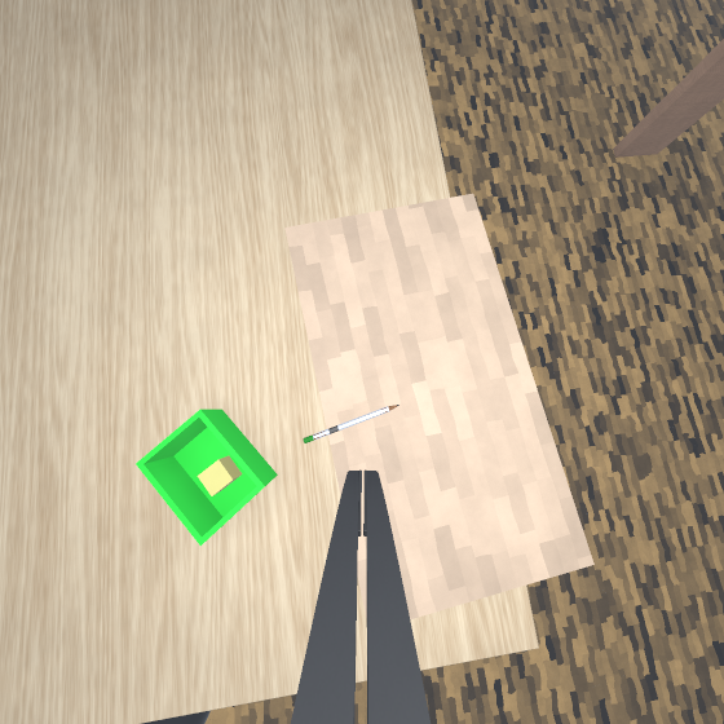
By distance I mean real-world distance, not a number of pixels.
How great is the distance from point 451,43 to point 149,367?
2161 millimetres

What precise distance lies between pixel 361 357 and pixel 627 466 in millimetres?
1409

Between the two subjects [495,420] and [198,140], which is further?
[198,140]

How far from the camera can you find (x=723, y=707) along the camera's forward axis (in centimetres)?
105.2

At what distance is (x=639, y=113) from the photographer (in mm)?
1483

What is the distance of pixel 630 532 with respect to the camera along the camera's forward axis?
1.140m

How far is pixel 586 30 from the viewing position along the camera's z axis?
156.0 centimetres

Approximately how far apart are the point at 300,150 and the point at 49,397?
524 millimetres

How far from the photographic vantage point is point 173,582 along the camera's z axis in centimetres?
36.3

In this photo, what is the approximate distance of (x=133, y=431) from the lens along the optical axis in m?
0.391

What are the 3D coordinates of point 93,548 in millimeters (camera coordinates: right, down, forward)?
(-344, 240, 366)

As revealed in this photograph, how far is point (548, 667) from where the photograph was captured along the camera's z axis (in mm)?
1049

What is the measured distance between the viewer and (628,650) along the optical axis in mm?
1070

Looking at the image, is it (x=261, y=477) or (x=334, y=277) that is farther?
(x=334, y=277)

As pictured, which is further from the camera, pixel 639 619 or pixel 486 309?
pixel 639 619

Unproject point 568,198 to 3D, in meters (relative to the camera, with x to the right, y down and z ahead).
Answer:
(0.998, -0.791, 1.381)

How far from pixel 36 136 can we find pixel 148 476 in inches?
22.86
